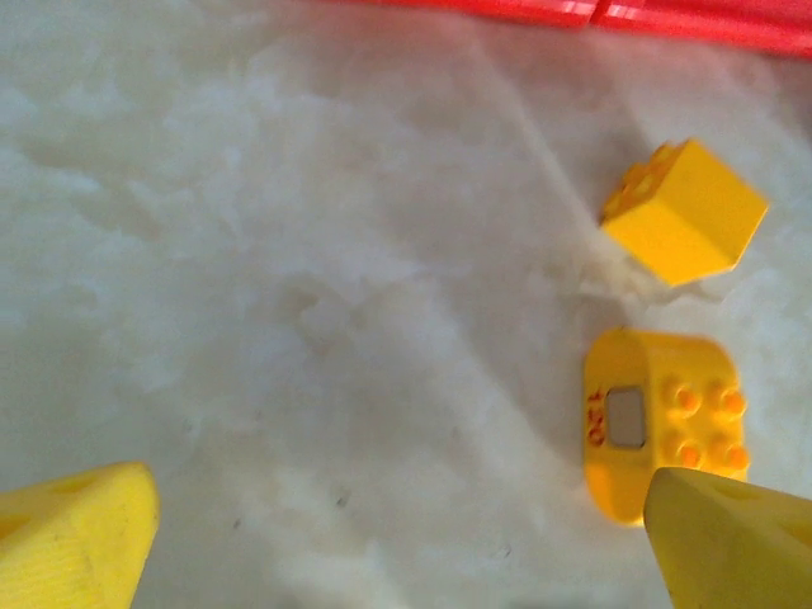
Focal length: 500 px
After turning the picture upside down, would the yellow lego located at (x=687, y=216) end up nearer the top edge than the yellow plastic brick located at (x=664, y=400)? no
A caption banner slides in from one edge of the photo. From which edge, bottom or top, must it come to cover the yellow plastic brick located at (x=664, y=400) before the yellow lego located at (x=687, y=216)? bottom
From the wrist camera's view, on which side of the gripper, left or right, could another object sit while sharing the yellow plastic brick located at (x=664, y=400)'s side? right
